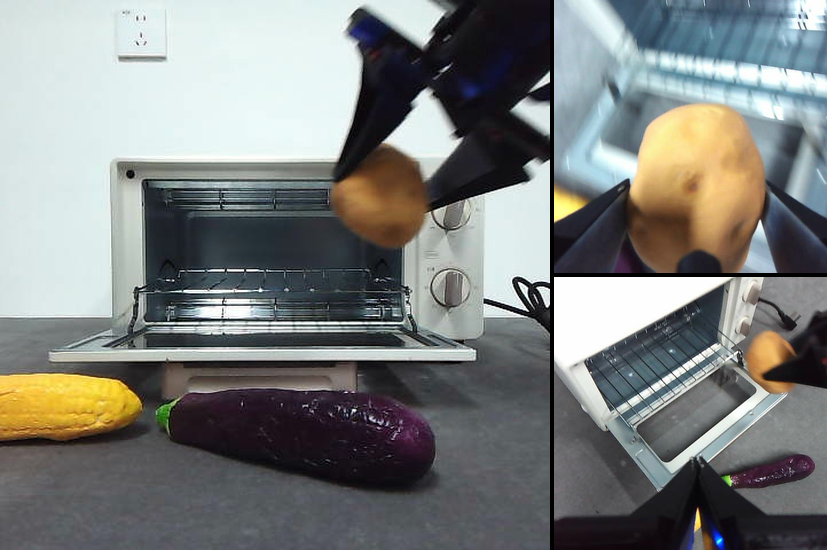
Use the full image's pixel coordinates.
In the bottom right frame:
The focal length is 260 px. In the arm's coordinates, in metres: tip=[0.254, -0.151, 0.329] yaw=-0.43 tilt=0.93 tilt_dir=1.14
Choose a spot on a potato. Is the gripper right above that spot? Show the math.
Potato: pixel (770, 359)
Where the gripper would land: (698, 548)
Error right in the image ≈ 0.093 m
Error up in the image ≈ 0.197 m
Image right, in the arm's axes = (cos(yaw), sin(yaw)) = (cos(-0.43), sin(-0.43)) = (0.909, -0.417)
Image up, in the arm's axes = (-sin(yaw), cos(yaw)) = (0.417, 0.909)
Move = error right × image right + error up × image up = 0.093 × (0.909, -0.417) + 0.197 × (0.417, 0.909) = (0.167, 0.140) m
Target = tip + move = (0.254, -0.151) + (0.167, 0.140) = (0.421, -0.011) m
Distance to move = √(0.167² + 0.140²) = 0.218 m
Lined up (within 0.02 m)? 0.218 ≥ 0.02, so no
